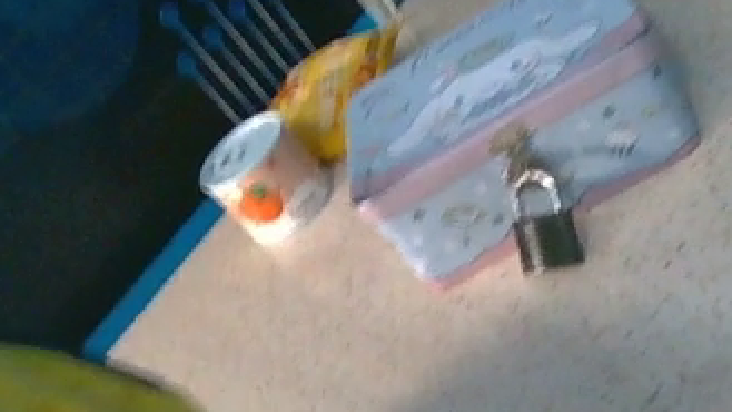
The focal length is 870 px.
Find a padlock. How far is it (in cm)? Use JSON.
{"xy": [548, 241], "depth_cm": 43.7}
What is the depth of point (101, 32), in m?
0.724
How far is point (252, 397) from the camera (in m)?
0.524
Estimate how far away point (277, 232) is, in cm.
63.2
